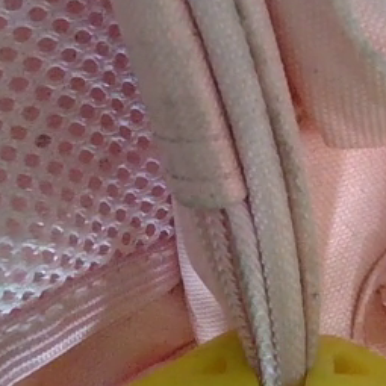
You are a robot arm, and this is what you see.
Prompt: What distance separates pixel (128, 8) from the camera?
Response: That's 7 cm.

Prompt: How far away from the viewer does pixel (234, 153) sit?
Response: 7 cm or so.

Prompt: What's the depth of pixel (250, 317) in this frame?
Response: I'd say 8 cm.

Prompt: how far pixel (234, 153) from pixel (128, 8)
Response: 2 cm

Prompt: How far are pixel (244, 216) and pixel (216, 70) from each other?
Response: Estimated: 2 cm.

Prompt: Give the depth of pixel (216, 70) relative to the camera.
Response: It's roughly 7 cm from the lens.

